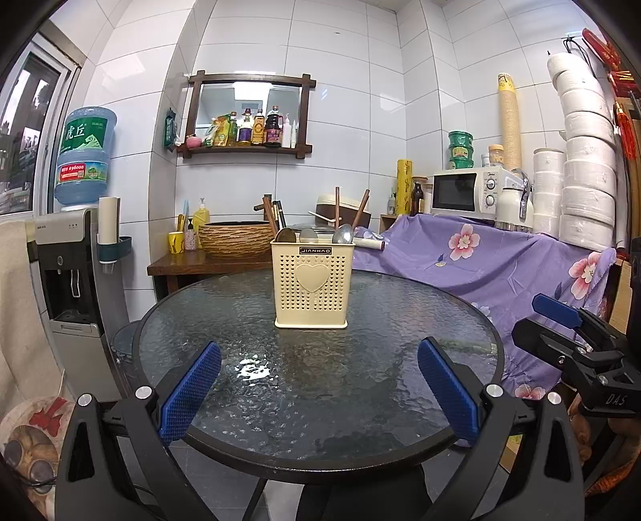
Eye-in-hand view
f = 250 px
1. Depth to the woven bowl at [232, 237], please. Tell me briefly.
The depth of the woven bowl at [232, 237] is 94.4 cm.
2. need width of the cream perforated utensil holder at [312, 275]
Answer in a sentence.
Measured across, the cream perforated utensil holder at [312, 275] comes to 13.2 cm.
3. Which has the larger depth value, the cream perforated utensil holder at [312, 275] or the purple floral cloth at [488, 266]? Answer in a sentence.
Depth comparison of the cream perforated utensil holder at [312, 275] and the purple floral cloth at [488, 266]: the farther is the purple floral cloth.
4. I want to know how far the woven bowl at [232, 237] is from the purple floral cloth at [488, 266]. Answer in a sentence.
A string stretched from the woven bowl at [232, 237] to the purple floral cloth at [488, 266] would measure 99.2 cm.
